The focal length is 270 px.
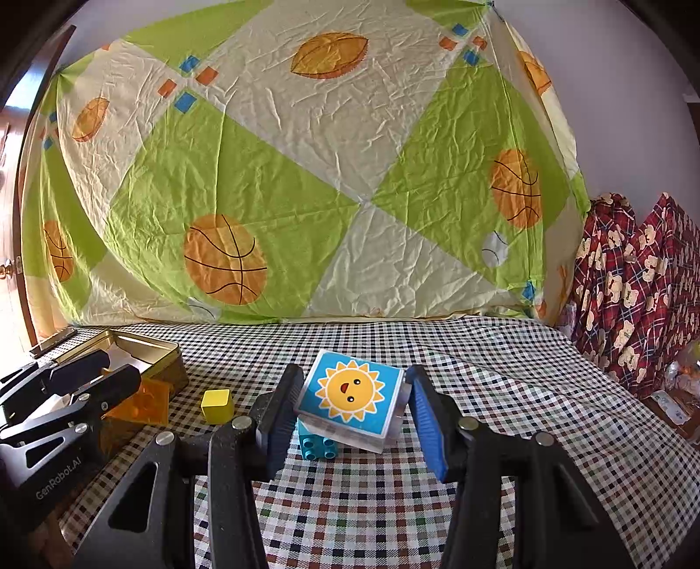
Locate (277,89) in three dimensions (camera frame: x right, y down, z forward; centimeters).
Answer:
(-12.8, -35.9, 33.7)

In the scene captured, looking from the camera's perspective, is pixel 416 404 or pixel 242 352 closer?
pixel 416 404

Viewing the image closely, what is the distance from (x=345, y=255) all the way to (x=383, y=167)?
0.160m

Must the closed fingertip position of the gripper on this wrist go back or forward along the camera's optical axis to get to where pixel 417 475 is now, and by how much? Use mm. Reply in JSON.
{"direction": "forward", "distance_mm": 47}

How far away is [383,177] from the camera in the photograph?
0.401 meters

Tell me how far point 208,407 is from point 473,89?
25.56 inches

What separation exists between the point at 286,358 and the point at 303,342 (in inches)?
2.02

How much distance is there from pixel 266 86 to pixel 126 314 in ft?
1.779

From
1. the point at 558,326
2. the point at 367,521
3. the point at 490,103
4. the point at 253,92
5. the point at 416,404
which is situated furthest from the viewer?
the point at 558,326

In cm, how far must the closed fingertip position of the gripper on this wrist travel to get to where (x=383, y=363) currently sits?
23.4

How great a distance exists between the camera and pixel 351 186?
0.401m

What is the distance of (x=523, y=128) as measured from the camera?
0.382 m

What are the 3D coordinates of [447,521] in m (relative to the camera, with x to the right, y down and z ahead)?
(0.065, 0.152, 0.130)

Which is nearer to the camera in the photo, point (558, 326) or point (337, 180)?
point (337, 180)

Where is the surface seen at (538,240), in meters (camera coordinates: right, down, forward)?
(0.371, -0.123, 0.435)

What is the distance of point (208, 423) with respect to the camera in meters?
0.224

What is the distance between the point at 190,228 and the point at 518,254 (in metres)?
0.603

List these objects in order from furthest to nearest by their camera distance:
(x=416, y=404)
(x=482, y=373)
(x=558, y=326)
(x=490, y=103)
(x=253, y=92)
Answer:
1. (x=558, y=326)
2. (x=490, y=103)
3. (x=253, y=92)
4. (x=482, y=373)
5. (x=416, y=404)

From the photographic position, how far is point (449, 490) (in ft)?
0.516

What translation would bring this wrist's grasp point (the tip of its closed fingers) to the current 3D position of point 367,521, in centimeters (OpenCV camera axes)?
(0.9, 11.4, 0.9)

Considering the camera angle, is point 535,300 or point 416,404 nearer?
point 416,404

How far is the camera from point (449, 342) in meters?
0.395

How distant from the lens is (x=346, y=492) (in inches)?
6.45

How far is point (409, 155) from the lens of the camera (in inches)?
15.50

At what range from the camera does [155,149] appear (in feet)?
1.086

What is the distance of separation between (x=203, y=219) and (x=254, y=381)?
280 mm

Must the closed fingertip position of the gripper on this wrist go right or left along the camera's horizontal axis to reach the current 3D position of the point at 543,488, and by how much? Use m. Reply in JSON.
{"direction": "right", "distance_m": 0.047}
